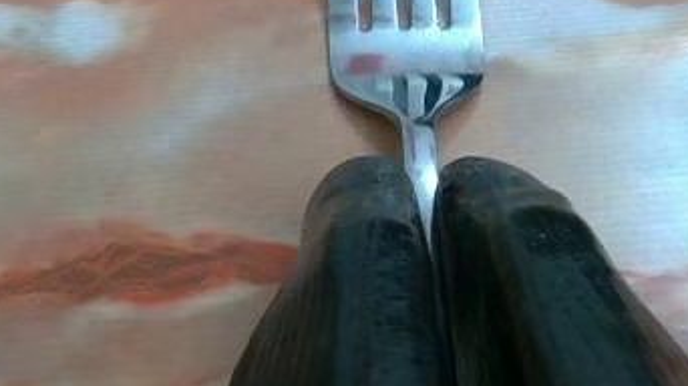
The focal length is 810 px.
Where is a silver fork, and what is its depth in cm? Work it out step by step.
Pixel: (411, 69)
Edge pixels: (329, 40), (479, 27)
Span in pixels = √((479 − 329)² + (40 − 27)²) = 151 px
Actual span ≈ 2.2 cm
Distance from the camera = focal length × actual span / span in pixels = 810 × 2.2 / 151 = 11.8 cm
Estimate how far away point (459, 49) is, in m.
0.12
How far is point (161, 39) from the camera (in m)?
0.13
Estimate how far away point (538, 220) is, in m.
0.07
